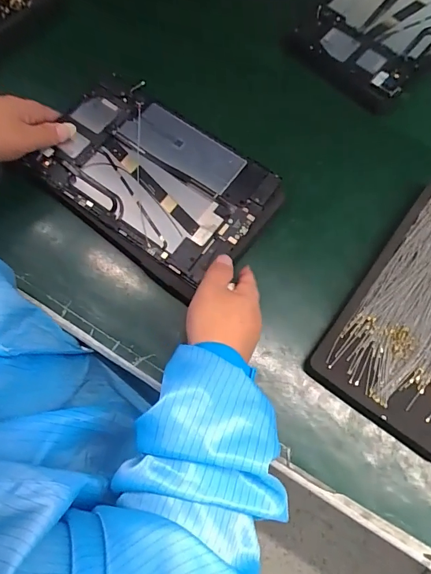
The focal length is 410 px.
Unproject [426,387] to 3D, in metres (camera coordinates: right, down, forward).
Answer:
(0.197, 0.093, 0.379)

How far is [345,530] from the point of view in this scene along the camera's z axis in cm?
102.1

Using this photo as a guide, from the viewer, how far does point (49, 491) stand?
8.18 inches

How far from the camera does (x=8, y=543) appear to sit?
7.23 inches

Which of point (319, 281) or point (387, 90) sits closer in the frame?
point (319, 281)

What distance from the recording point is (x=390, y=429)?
37.1 cm

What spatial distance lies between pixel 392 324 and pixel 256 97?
0.369m

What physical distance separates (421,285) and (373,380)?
0.350ft

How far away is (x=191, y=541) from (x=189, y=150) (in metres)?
0.358

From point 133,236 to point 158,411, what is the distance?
7.56 inches

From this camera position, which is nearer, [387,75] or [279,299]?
[279,299]

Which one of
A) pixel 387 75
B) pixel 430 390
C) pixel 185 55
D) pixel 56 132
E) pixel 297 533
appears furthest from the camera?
pixel 297 533

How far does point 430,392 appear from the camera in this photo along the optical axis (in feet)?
1.240

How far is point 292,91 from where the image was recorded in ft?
1.767

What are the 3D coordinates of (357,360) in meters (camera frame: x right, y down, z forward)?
(0.135, 0.070, 0.387)

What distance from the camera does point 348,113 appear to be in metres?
0.524

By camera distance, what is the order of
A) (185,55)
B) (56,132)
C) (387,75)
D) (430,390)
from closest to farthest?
(430,390) → (56,132) → (387,75) → (185,55)

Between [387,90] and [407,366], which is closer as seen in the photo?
[407,366]

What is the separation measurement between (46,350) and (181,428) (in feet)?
0.471

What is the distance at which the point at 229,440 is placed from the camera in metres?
0.255

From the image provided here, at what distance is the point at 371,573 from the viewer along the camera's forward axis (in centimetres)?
100.4

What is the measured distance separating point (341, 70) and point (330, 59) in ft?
0.066

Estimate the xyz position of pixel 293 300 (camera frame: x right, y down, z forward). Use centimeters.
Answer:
(7.8, 1.4, 41.0)
